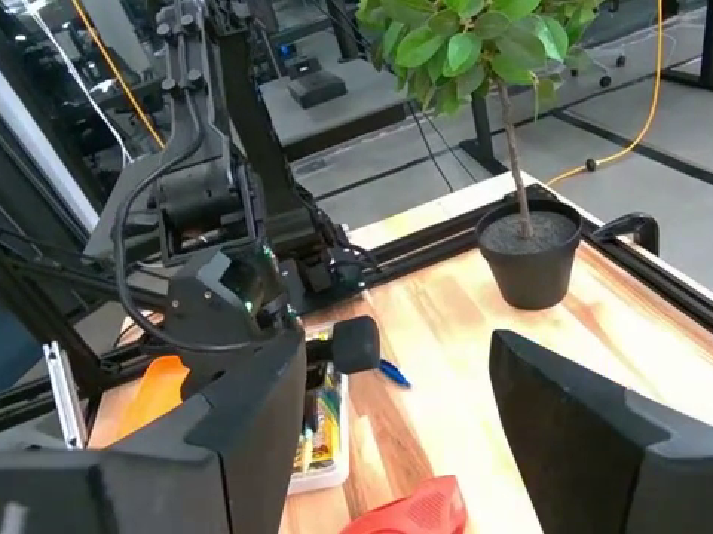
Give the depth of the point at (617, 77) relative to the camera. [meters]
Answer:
3.378 meters, roughly.
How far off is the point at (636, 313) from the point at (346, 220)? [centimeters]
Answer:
Straight line: 227.1 centimeters.
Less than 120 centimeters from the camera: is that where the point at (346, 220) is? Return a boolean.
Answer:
false
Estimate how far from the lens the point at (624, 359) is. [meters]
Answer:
About 0.501 meters from the camera.
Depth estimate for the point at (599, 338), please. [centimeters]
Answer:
I'd estimate 53.2 centimeters.
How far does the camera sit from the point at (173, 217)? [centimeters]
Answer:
Close to 36.8 centimeters.
